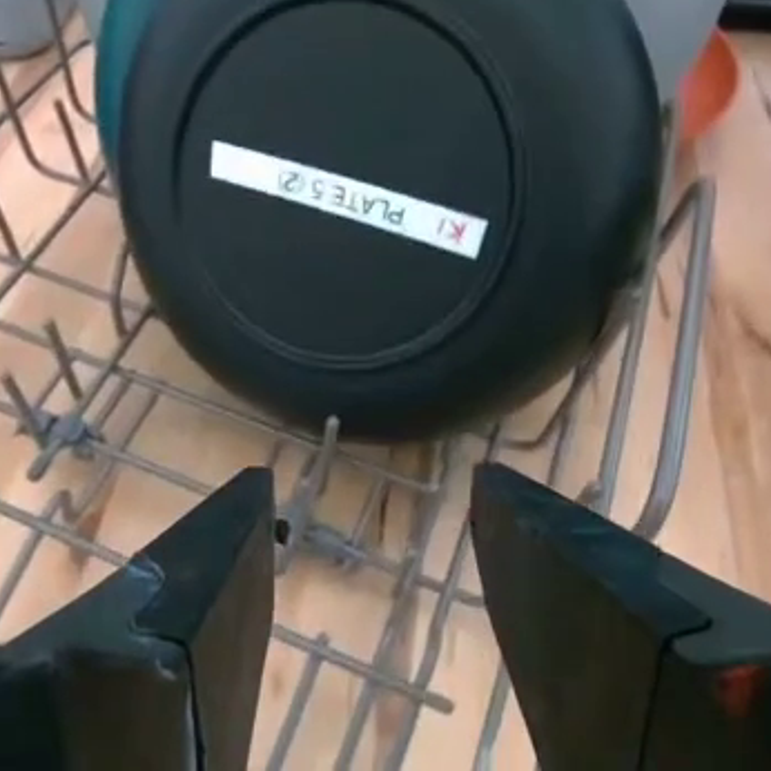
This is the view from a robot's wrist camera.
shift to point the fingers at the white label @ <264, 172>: left by 0.03 m, up by 0.04 m
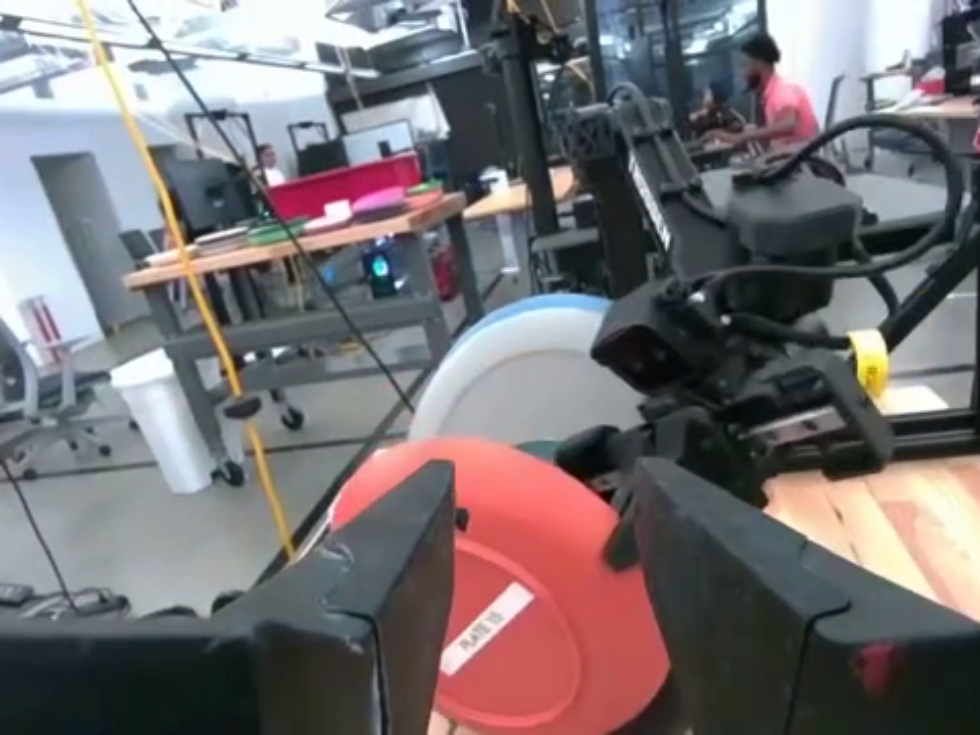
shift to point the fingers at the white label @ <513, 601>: left by 0.00 m, down by 0.16 m
